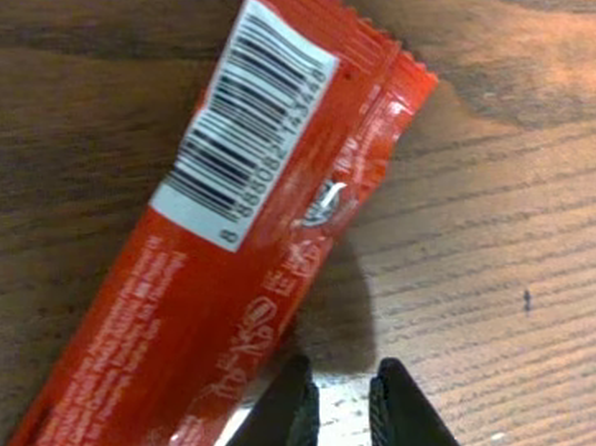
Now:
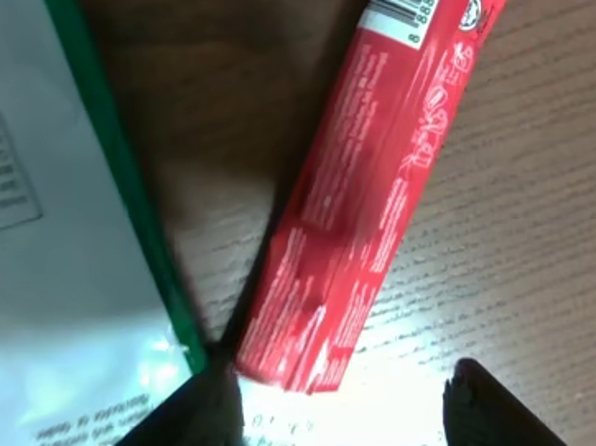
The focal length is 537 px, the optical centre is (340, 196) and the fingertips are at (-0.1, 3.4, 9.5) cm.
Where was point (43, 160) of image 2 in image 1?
out of view
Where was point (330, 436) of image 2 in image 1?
out of view
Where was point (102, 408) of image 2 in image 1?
out of view
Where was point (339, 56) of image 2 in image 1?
[125, 233]
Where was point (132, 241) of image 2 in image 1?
out of view
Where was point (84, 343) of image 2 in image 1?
out of view
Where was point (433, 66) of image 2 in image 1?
[257, 272]
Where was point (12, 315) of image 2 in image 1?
out of view
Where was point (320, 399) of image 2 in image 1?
out of view
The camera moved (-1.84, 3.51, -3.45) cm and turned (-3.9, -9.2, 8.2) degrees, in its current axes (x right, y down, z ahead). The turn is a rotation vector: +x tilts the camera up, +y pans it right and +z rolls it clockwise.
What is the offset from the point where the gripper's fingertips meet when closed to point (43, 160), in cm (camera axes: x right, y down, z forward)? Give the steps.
In image 1: out of view, so can't triangulate
Depth by eye ≈ 9.8 cm
Right of the camera = (x - centre x) * depth / focal length = (43 - 340) * 9.8 / 537 = -5.4 cm
Down from the camera = (y - centre y) * depth / focal length = (160 - 196) * 9.8 / 537 = -0.7 cm
From the fingertips = (right, down, depth) - fingertips = (-5.4, -0.7, 9.8) - (-0.1, 3.4, 9.5) = (-5.3, -4.1, 0.3) cm
If I closed now, would that point be between the fingertips? no
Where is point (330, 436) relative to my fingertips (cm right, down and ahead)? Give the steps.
In image 1: out of view, so can't triangulate
Depth by eye ≈ 14.7 cm
Right of the camera = (x - centre x) * depth / focal length = (330 - 340) * 14.7 / 537 = -0.3 cm
Down from the camera = (y - centre y) * depth / focal length = (436 - 196) * 14.7 / 537 = 6.6 cm
From the fingertips = (right, down, depth) - fingertips = (-0.3, 6.6, 14.7) - (-0.1, 3.4, 9.5) = (-0.2, 3.2, 5.2) cm
If I closed now, would that point be between the fingertips? no
